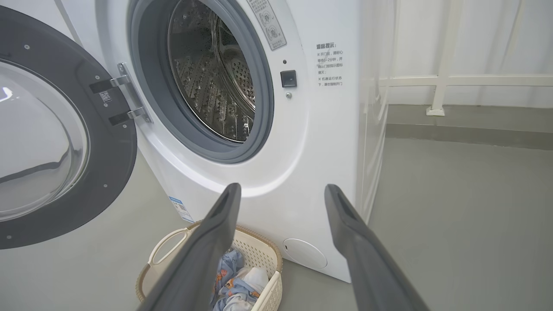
Looking at this photo, what's the depth of the printed notice seen at [329, 71] in metres? Number only.
0.246

Tell me how wide the printed notice seen at [329, 71] is. Report lengths in metres. Number only.
0.030

which one closer to camera, the basket seen at [260, 251] or the white railing seen at [440, 80]?
basket

Find the distance between the white railing seen at [440, 80] and the basket seen at [260, 251]. Report lengths in metres. Number only.
1.045

